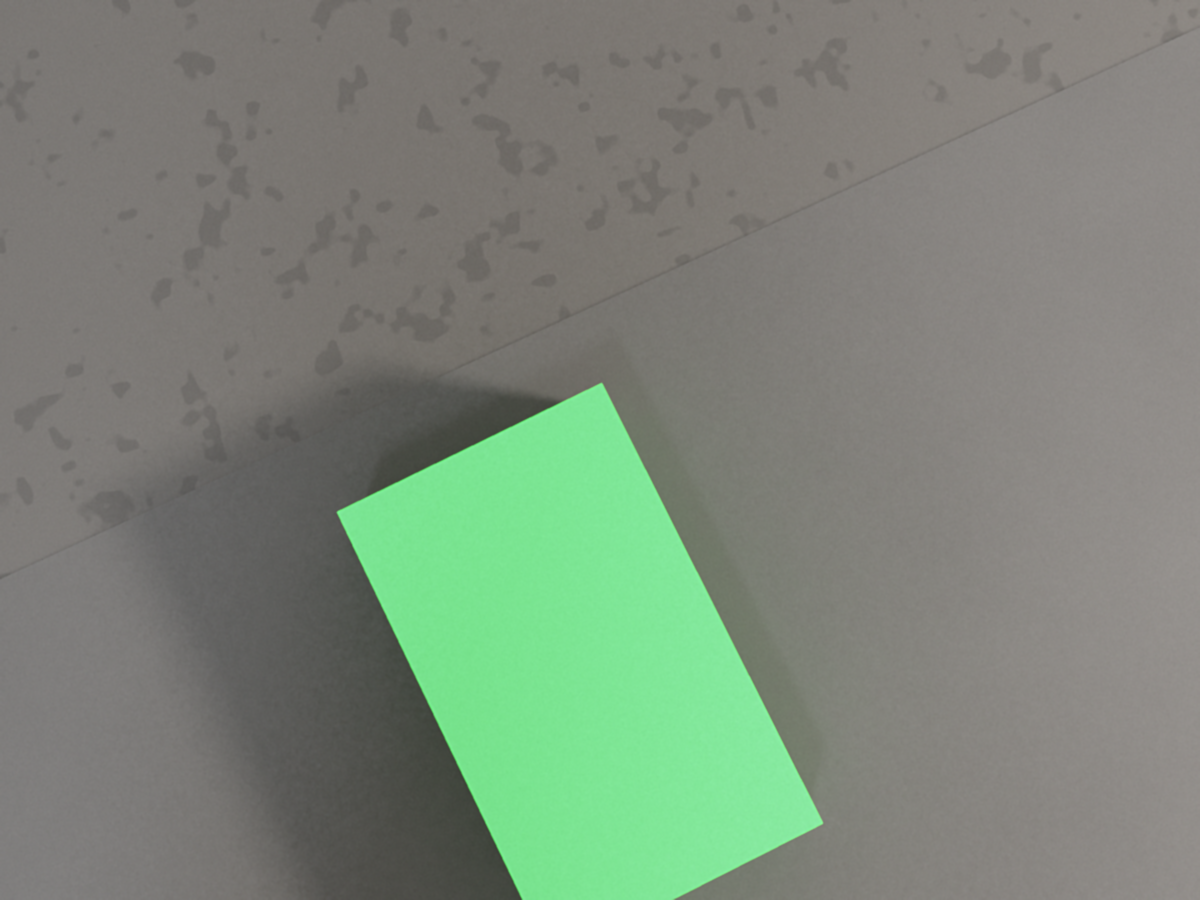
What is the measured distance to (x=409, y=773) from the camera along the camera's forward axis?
12.01 inches

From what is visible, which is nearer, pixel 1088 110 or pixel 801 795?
pixel 801 795

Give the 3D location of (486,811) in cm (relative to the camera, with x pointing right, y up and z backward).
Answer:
(-1.6, -5.0, -28.3)

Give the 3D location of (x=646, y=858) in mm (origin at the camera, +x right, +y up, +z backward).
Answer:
(6, -56, -283)

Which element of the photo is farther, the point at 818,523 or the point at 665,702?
the point at 818,523

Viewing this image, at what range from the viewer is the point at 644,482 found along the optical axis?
11.42 inches

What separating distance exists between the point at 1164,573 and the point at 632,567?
0.083 meters

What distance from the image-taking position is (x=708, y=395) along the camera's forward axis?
0.313 meters

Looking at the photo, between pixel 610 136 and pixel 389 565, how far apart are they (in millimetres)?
78

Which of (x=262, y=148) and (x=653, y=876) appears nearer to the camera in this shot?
(x=653, y=876)

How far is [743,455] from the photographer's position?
12.29 inches

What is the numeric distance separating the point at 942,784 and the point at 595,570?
6.3 cm

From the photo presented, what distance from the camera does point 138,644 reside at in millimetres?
308

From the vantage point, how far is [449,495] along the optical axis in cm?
29.0

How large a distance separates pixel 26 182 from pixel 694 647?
0.415 ft

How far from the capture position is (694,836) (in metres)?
0.283

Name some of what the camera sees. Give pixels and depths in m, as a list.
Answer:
- block [578,663]: 0.286 m

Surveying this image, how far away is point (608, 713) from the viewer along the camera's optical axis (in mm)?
285
